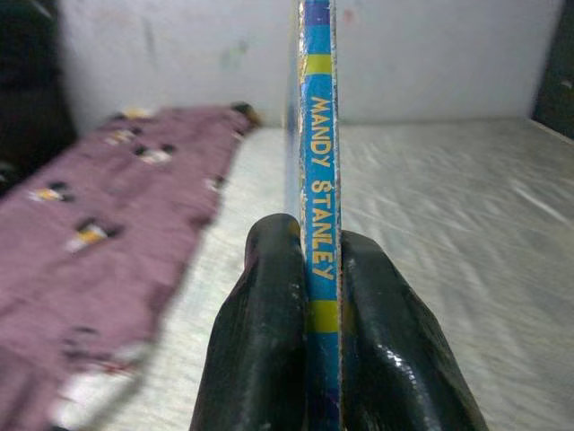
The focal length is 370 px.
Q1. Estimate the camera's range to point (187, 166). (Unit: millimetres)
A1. 1052 millimetres.

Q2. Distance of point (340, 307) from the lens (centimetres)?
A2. 7.0 centimetres, roughly.

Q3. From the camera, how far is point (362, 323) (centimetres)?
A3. That's 6.2 centimetres.

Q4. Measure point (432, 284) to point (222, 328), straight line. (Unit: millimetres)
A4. approx 615 millimetres

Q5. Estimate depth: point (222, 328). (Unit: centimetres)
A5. It's 6.5 centimetres away.

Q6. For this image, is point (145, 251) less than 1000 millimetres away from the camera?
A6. Yes.

